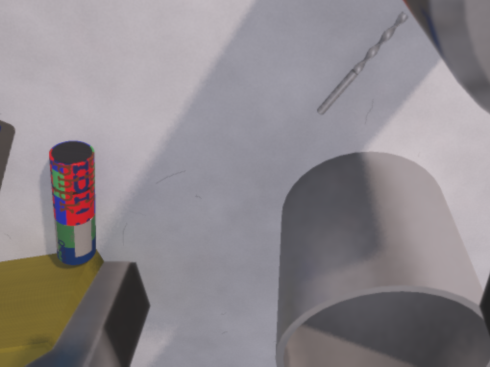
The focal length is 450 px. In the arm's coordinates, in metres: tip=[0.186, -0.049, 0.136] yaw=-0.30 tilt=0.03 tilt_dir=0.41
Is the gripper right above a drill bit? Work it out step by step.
Drill bit: at (360, 65)
Spot straight below the gripper: (306, 77)
Offset right in the picture: about 0.022 m
Offset up in the picture: about 0.006 m
Picture right, in the arm's axes = (cos(yaw), sin(yaw)) = (cos(-0.30), sin(-0.30)) = (0.955, -0.296)
Picture up, in the arm's axes = (-sin(yaw), cos(yaw)) = (0.296, 0.955)
Move = offset right * picture right + offset up * picture up = 0.022 * (0.955, -0.296) + 0.006 * (0.296, 0.955) = (0.023, -0.001) m
Goal = tip + move = (0.186, -0.049) + (0.023, -0.001) = (0.209, -0.050) m
Distance to move = sqrt(0.023^2 + (-0.001)^2) = 0.023 m
Lined up (within 0.02 m)? 0.023 >= 0.02, so no
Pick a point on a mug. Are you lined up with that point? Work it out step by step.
Mug: at (372, 249)
Spot straight below the gripper: (306, 77)
Offset right in the picture: about 0.022 m
Offset up in the picture: about -0.039 m
Picture right, in the arm's axes = (cos(yaw), sin(yaw)) = (cos(-0.30), sin(-0.30)) = (0.955, -0.296)
Picture up, in the arm's axes = (-sin(yaw), cos(yaw)) = (0.296, 0.955)
Move = offset right * picture right + offset up * picture up = 0.022 * (0.955, -0.296) + (-0.039) * (0.296, 0.955) = (0.009, -0.044) m
Goal = tip + move = (0.186, -0.049) + (0.009, -0.044) = (0.195, -0.093) m
Distance to move = sqrt(0.009^2 + (-0.044)^2) = 0.045 m
Lined up (within 0.02 m)? 0.045 >= 0.02, so no
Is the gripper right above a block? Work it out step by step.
Block: at (36, 304)
Spot straight below the gripper: (306, 77)
Offset right in the picture: about -0.132 m
Offset up in the picture: about -0.101 m
Picture right, in the arm's axes = (cos(yaw), sin(yaw)) = (cos(-0.30), sin(-0.30)) = (0.955, -0.296)
Picture up, in the arm's axes = (-sin(yaw), cos(yaw)) = (0.296, 0.955)
Move = offset right * picture right + offset up * picture up = -0.132 * (0.955, -0.296) + (-0.101) * (0.296, 0.955) = (-0.156, -0.057) m
Goal = tip + move = (0.186, -0.049) + (-0.156, -0.057) = (0.030, -0.106) m
Distance to move = sqrt((-0.156)^2 + (-0.057)^2) = 0.166 m
Lined up (within 0.02 m)? 0.166 >= 0.02, so no
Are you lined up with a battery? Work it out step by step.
Battery: at (74, 201)
Spot straight below the gripper: (306, 77)
Offset right in the picture: about -0.107 m
Offset up in the picture: about -0.051 m
Picture right, in the arm's axes = (cos(yaw), sin(yaw)) = (cos(-0.30), sin(-0.30)) = (0.955, -0.296)
Picture up, in the arm's axes = (-sin(yaw), cos(yaw)) = (0.296, 0.955)
Move = offset right * picture right + offset up * picture up = -0.107 * (0.955, -0.296) + (-0.051) * (0.296, 0.955) = (-0.117, -0.017) m
Goal = tip + move = (0.186, -0.049) + (-0.117, -0.017) = (0.069, -0.066) m
Distance to move = sqrt((-0.117)^2 + (-0.017)^2) = 0.118 m
Lined up (within 0.02 m)? 0.118 >= 0.02, so no
